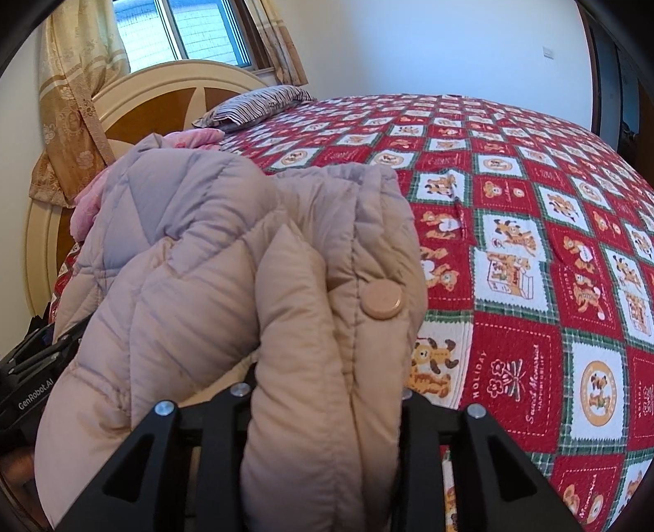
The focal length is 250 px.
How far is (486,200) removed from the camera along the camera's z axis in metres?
0.266

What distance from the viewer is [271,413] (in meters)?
0.059

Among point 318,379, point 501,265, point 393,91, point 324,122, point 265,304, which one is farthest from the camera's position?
point 393,91

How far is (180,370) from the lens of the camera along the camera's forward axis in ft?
0.277

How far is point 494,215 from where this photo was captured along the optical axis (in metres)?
0.243

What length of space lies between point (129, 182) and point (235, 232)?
11.7 cm

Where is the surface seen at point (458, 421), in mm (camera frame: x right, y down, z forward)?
(42, 48, 61)

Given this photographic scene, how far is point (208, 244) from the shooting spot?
104 mm

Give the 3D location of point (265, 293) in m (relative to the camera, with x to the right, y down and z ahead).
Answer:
(-0.022, 0.010, 0.088)

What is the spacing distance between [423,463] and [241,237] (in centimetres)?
10.8

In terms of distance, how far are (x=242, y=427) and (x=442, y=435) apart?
6.1cm

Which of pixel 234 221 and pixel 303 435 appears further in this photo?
pixel 234 221

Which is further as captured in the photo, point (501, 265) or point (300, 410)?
point (501, 265)

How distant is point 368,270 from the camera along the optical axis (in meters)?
0.093

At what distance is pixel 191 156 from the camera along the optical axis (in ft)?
0.430

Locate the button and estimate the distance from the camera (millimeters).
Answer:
(382, 305), 82 millimeters

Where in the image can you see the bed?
(532,204)

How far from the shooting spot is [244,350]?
0.099 m

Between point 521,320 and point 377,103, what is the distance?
1.002m
